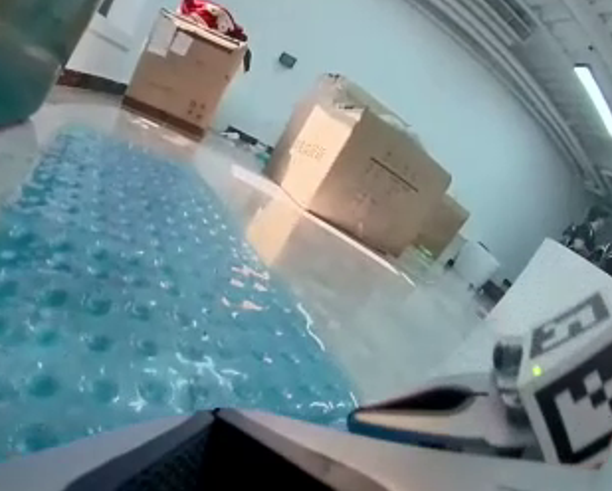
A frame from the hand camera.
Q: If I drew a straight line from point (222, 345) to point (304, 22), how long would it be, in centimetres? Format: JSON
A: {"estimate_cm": 364}
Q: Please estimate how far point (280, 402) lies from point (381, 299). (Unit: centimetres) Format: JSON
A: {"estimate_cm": 53}
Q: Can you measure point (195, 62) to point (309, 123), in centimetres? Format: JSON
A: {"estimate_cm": 63}
